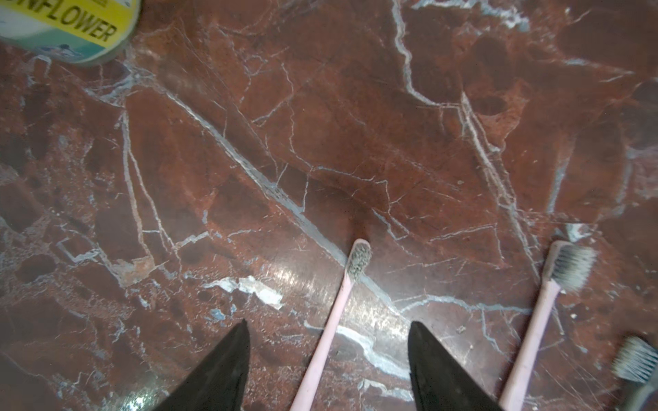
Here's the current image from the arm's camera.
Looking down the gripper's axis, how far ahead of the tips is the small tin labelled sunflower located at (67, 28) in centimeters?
7.4 cm
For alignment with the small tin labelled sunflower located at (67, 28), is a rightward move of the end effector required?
no
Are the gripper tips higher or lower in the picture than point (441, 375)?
higher
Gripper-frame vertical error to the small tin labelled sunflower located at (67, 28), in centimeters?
up: 10.9 cm
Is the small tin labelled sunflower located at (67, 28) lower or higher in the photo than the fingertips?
higher
